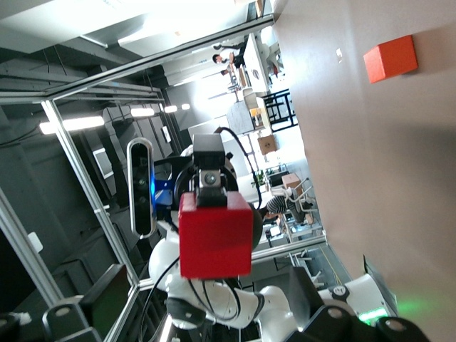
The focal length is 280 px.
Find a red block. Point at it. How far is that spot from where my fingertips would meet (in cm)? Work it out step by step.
Where the fingertips would meet: at (211, 272), depth: about 16.4 cm
Red block: at (392, 58), depth: about 39.7 cm
Ahead = object depth - fingertip depth = 39.7 - 16.4 = 23.3 cm
Right of the fingertips: about 24.7 cm
Down from the fingertips: about -22.5 cm
Straight-line distance = sqrt(ahead^2 + right^2 + down^2) = sqrt(23.3^2 + 24.7^2 + (-22.5)^2) = 40.7 cm
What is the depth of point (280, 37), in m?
1.226
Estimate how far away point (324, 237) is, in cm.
153.4
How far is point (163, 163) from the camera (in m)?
0.332
